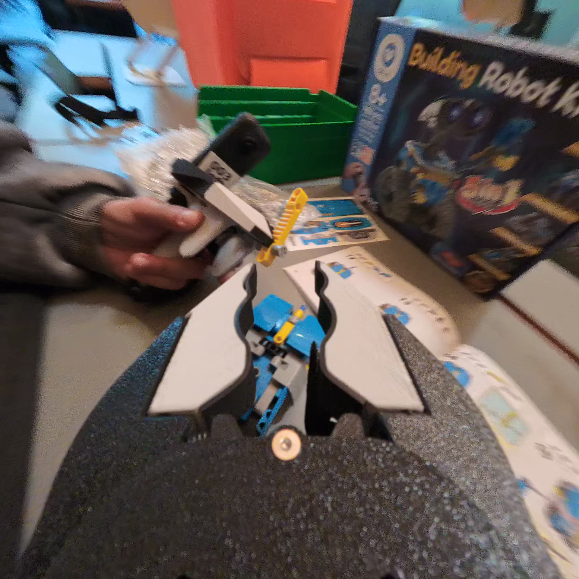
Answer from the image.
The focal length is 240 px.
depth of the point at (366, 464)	2 inches
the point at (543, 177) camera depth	9 inches
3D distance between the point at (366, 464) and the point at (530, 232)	13 inches
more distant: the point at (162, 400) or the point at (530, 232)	The point at (530, 232)
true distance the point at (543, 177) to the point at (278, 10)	20 inches
